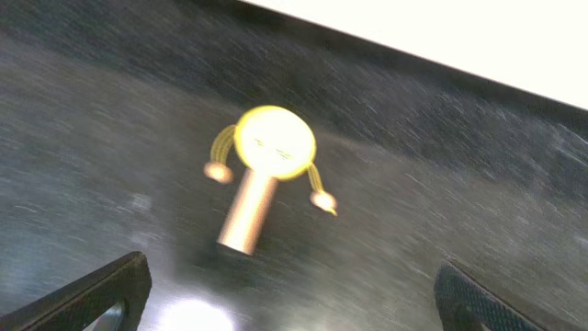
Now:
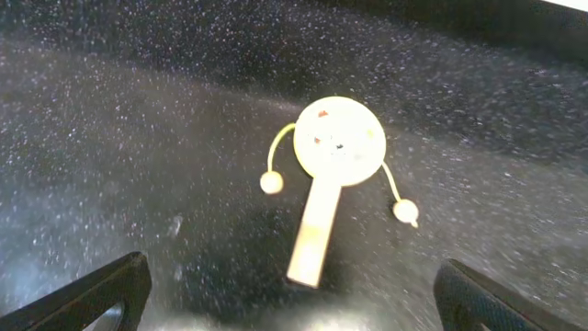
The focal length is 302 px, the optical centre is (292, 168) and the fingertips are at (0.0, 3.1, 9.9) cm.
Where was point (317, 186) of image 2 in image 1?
[254, 176]
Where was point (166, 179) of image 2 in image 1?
[133, 164]
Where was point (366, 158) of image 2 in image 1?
[296, 159]
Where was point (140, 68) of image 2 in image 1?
[121, 75]
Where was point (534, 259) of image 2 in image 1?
[423, 243]
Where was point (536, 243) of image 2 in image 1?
[428, 231]
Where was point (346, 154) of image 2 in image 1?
[280, 154]
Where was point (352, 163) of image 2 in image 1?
[284, 161]
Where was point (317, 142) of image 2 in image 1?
[257, 142]
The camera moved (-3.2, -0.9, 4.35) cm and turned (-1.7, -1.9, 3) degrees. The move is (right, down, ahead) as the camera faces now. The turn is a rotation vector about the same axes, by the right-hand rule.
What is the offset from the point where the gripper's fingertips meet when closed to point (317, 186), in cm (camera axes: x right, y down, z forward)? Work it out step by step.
Match in image 1: (254, 176)
Lens distortion: small
Corrected for the turn = (254, 176) rotated by (1.7, 1.9, -3) degrees = (264, 169)
Shift in x = 264 - 317 = -53 px
Pixels from centre = 264 - 292 = -28 px
Depth = (focal length × move right - pixels from centre × move ahead) / shift = (302 × (-3.2) - (-28) × 4.35) / (-53) = (-966.4 - (-121.8)) / (-53) = -844.6 / (-53) = 15.9 cm
Right of the camera = (x - centre x) × depth / focal length = (317 - 292) × 15.9 / 302 = 1.3 cm
Down from the camera = (y - centre y) × depth / focal length = (186 - 168) × 15.9 / 302 = 0.9 cm
From the fingertips = (right, down, depth) - fingertips = (1.3, 0.9, 15.9) - (0.0, 3.1, 9.9) = (1.3, -2.2, 6.0) cm
Between the fingers? no
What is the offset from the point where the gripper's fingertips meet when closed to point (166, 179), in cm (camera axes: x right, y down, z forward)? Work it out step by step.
Match in image 1: (133, 164)
Lens distortion: small
Corrected for the turn = (133, 164) rotated by (1.7, 1.9, -3) degrees = (145, 163)
Shift in x = 145 - 166 = -21 px
Pixels from centre = 145 - 292 = -147 px
Depth = (focal length × move right - pixels from centre × move ahead) / shift = (302 × (-3.2) - (-147) × 4.35) / (-21) = (-966.4 - (-639.45)) / (-21) = -326.95 / (-21) = 15.6 cm
Right of the camera = (x - centre x) × depth / focal length = (166 - 292) × 15.6 / 302 = -6.5 cm
Down from the camera = (y - centre y) × depth / focal length = (179 - 168) × 15.6 / 302 = 0.6 cm
From the fingertips = (right, down, depth) - fingertips = (-6.5, 0.6, 15.6) - (0.0, 3.1, 9.9) = (-6.5, -2.5, 5.7) cm
Between the fingers? no
